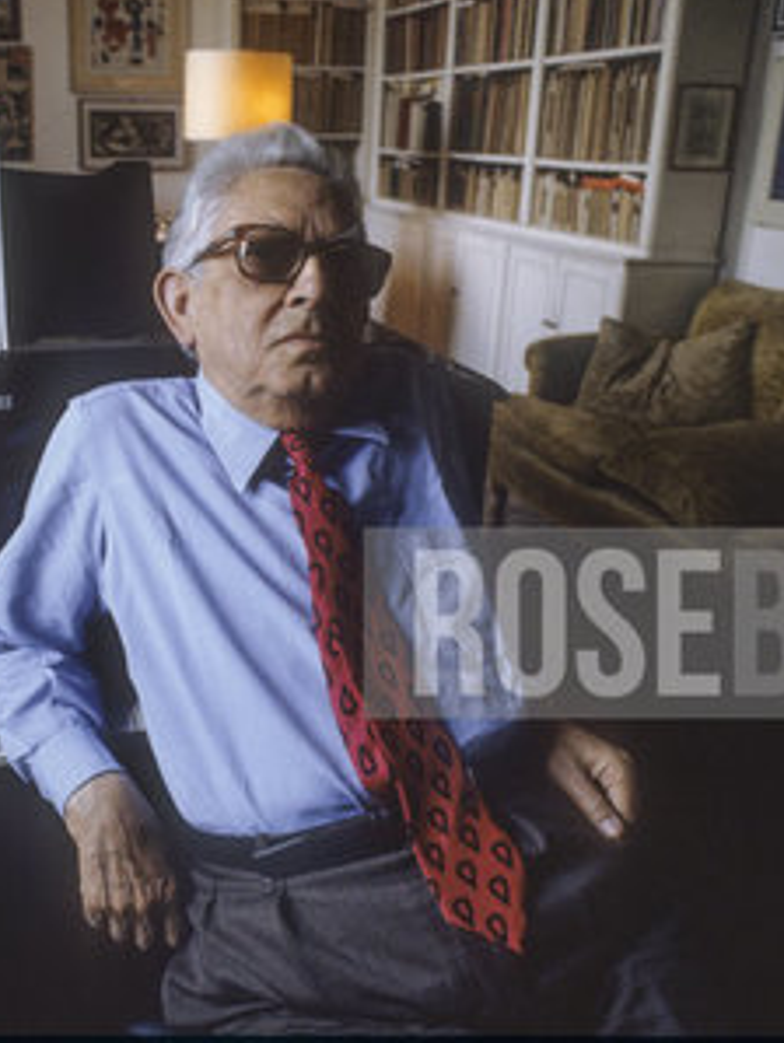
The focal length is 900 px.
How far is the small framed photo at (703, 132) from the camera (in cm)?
362.3
